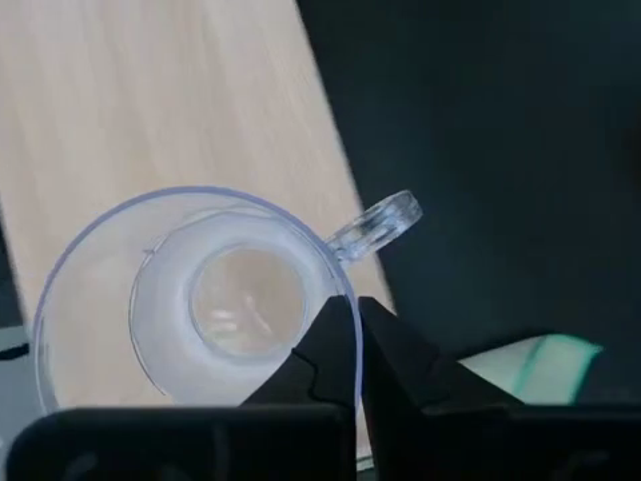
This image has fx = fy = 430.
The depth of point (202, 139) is 24.0 cm.
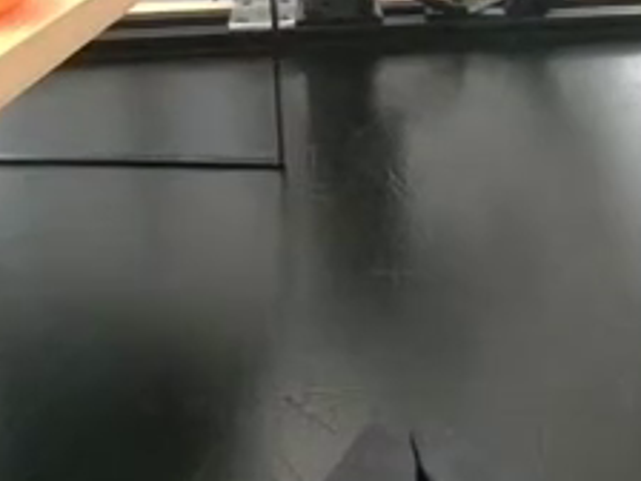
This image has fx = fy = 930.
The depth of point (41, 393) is 34.7 cm.
